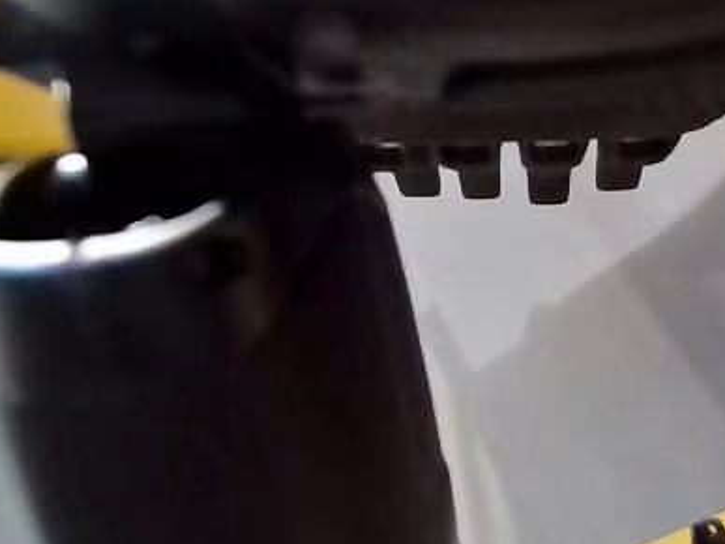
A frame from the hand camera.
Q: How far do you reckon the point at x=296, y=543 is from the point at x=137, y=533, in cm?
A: 1.3 centimeters
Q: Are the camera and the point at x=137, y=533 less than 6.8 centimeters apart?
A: yes
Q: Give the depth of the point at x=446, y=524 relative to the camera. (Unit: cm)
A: 7.0 centimeters
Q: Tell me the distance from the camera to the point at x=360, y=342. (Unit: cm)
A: 5.6 centimeters
